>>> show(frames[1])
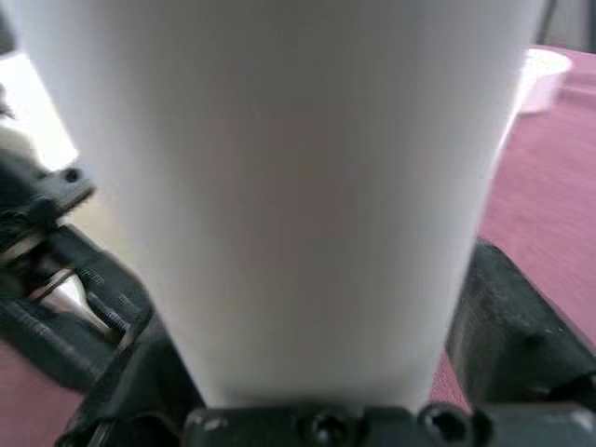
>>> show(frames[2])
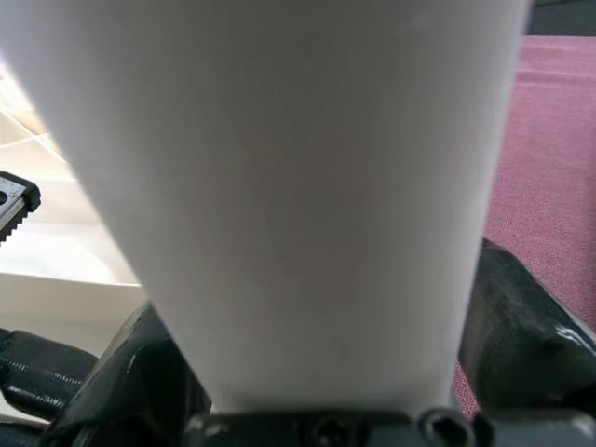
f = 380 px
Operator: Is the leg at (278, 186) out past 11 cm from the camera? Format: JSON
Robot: {"value": false}
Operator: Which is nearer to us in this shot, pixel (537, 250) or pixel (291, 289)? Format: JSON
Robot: {"value": "pixel (291, 289)"}
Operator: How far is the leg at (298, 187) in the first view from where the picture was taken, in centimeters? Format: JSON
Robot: {"value_cm": 4.6}
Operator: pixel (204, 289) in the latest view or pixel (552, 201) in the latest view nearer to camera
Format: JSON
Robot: {"value": "pixel (204, 289) in the latest view"}
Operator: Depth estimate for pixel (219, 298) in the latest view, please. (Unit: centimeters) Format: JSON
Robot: {"value_cm": 5.8}
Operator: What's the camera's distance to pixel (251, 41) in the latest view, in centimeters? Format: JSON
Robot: {"value_cm": 3.9}
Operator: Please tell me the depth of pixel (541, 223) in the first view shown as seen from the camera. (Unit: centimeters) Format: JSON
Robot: {"value_cm": 21.5}
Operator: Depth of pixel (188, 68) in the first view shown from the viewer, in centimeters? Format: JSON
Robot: {"value_cm": 4.1}
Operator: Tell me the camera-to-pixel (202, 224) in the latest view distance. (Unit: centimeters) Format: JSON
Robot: {"value_cm": 5.1}
